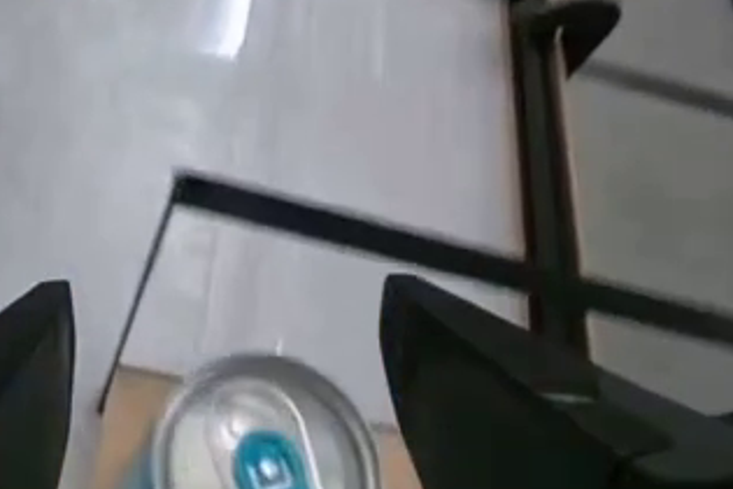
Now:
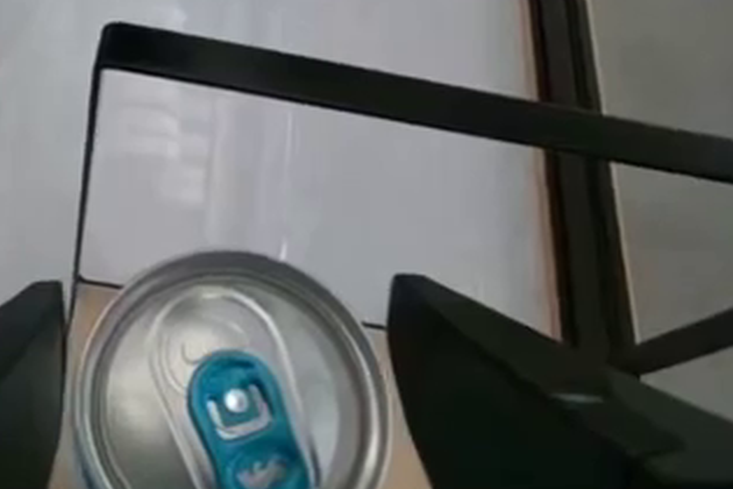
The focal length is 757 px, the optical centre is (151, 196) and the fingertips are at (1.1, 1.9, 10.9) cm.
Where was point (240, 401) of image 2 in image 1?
[271, 469]
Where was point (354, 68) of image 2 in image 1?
[372, 222]
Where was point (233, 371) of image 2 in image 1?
[267, 446]
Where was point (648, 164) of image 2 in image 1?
[621, 313]
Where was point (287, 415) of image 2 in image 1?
[306, 482]
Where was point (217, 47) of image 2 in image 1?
[264, 197]
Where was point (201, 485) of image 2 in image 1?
out of view
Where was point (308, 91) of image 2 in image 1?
[333, 231]
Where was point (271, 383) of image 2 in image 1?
[294, 457]
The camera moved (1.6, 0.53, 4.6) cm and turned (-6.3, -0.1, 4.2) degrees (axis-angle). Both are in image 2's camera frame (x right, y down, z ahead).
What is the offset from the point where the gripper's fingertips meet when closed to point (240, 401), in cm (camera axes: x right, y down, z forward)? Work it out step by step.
Match in image 1: (271, 469)
Lens distortion: small
With the camera's turn undone = (271, 469) rotated by (6.3, 0.1, -4.2) degrees = (285, 369)
Disparity in x = 285 - 240 = 45 px
Pixels from centre = 285 - 151 = 134 px
Depth = (focal length × move right - pixels from centre × move ahead) / disparity = (757 × 1.6 - 134 × 4.6) / 45 = (1211.2 - 616.4) / 45 = 594.8 / 45 = 13.2 cm
Right of the camera = (x - centre x) × depth / focal length = (240 - 151) × 13.2 / 757 = 1.6 cm
Down from the camera = (y - centre y) × depth / focal length = (401 - 196) × 13.2 / 757 = 3.6 cm
Offset = (right, down, depth) - fingertips = (1.6, 3.6, 13.2) - (1.1, 1.9, 10.9) = (0.5, 1.7, 2.3) cm
Between the fingers? no
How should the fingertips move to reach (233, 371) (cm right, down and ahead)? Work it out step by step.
Match in image 1: (267, 446)
Lens distortion: small
With the camera's turn undone = (267, 446) rotated by (6.3, 0.1, -4.2) degrees = (279, 348)
Disparity in x = 279 - 233 = 46 px
Pixels from centre = 279 - 151 = 128 px
Depth = (focal length × move right - pixels from centre × move ahead) / disparity = (757 × 1.6 - 128 × 4.6) / 46 = (1211.2 - 588.8) / 46 = 622.4 / 46 = 13.5 cm
Right of the camera = (x - centre x) × depth / focal length = (233 - 151) × 13.5 / 757 = 1.5 cm
Down from the camera = (y - centre y) × depth / focal length = (371 - 196) × 13.5 / 757 = 3.1 cm
Offset = (right, down, depth) - fingertips = (1.5, 3.1, 13.5) - (1.1, 1.9, 10.9) = (0.4, 1.2, 2.6) cm
Between the fingers? no
